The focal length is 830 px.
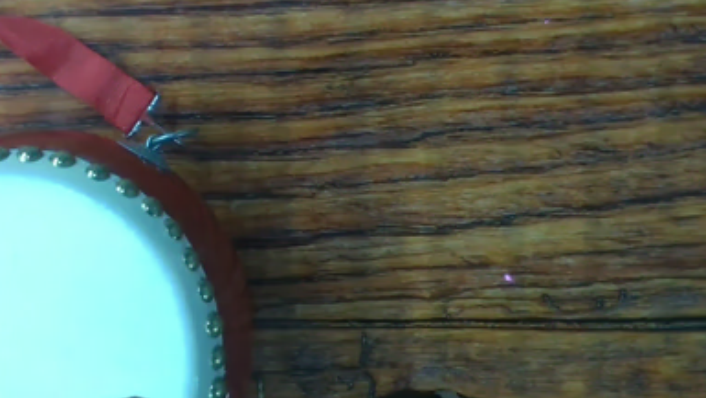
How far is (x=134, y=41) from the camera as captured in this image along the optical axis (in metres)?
0.414

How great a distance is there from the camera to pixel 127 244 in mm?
304

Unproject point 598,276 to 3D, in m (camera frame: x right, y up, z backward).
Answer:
(0.126, -0.039, -0.441)

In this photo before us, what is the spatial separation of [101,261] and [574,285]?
0.249m

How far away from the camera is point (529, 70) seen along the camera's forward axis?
0.435 meters

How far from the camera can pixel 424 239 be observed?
43.2 centimetres

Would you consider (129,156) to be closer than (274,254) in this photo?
Yes

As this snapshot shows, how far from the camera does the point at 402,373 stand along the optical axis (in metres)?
0.433

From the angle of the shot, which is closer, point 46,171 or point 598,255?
point 46,171

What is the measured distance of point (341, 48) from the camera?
42.5 centimetres

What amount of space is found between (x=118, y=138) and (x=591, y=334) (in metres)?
0.263

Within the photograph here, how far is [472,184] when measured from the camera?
43.4 centimetres

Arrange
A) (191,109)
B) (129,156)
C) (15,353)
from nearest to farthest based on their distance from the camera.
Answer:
1. (15,353)
2. (129,156)
3. (191,109)

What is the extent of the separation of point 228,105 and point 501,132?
0.142 metres

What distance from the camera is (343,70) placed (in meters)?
0.425

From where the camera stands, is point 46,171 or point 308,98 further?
point 308,98

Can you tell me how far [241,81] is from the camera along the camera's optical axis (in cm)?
42.0

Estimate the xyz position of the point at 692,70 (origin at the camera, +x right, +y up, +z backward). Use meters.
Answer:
(0.174, 0.067, -0.443)

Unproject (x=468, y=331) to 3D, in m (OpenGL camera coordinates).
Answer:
(0.059, -0.068, -0.435)

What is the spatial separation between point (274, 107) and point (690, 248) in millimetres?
226

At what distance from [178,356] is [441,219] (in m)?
0.175

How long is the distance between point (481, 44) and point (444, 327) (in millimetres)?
147

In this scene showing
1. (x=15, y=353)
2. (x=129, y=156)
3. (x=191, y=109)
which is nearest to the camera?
(x=15, y=353)
